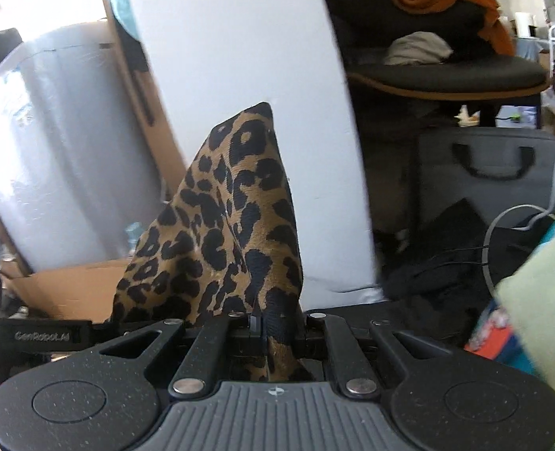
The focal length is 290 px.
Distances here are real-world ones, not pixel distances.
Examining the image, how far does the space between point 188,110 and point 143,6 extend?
0.173m

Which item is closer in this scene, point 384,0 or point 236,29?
point 236,29

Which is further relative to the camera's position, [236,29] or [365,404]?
[236,29]

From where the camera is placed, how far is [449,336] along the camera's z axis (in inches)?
13.39

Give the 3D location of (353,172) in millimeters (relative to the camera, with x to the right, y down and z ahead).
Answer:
(104, -73, 395)

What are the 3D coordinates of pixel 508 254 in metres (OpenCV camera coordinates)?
(0.394, 0.046, 0.389)

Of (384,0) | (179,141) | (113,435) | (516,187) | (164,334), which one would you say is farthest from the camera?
(384,0)

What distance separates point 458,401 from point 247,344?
0.065 metres

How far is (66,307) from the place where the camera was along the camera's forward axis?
727 mm

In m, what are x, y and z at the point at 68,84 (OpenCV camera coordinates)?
(-0.494, -0.338, 0.510)

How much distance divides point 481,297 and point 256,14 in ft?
1.724

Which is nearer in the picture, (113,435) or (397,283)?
(113,435)

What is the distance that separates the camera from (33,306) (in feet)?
2.473

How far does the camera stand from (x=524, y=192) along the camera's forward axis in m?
0.444

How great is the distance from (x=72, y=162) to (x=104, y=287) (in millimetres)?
296

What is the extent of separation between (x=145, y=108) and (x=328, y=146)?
534 mm

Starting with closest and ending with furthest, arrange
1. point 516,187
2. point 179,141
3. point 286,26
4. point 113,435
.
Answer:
point 113,435 → point 286,26 → point 179,141 → point 516,187

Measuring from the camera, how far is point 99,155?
616 mm

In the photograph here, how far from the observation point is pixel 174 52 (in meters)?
0.326

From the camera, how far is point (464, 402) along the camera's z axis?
1.77 inches

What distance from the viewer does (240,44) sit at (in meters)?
0.318

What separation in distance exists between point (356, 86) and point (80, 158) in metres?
0.606

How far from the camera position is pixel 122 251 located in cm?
66.4
